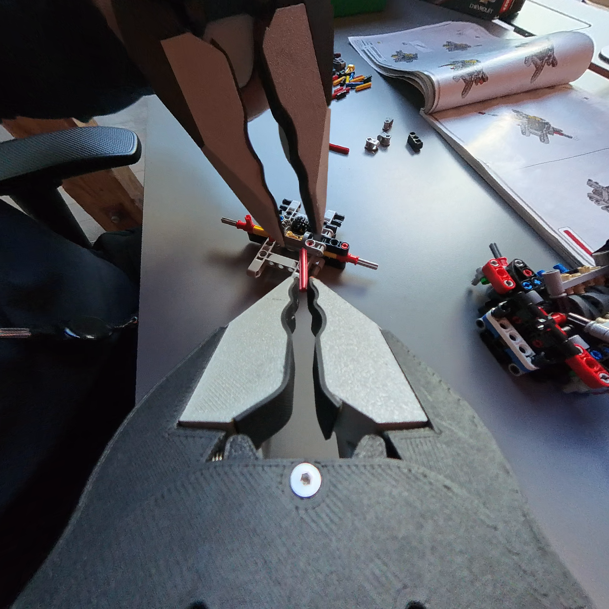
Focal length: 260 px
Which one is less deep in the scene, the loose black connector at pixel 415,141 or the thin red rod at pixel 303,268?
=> the thin red rod
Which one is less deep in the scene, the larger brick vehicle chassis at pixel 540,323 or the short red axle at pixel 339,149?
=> the larger brick vehicle chassis
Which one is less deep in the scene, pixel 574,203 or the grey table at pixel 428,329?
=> the grey table at pixel 428,329
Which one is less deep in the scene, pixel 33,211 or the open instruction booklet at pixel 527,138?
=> the open instruction booklet at pixel 527,138
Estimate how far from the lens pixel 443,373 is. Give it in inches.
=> 6.4 in
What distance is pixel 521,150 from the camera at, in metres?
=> 0.257 m
